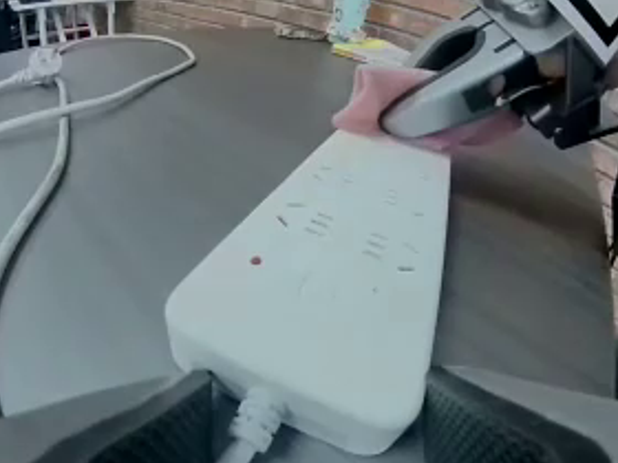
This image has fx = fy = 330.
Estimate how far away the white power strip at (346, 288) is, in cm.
12.0
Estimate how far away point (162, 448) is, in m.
0.062
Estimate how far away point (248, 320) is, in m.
0.099
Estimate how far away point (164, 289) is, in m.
0.137
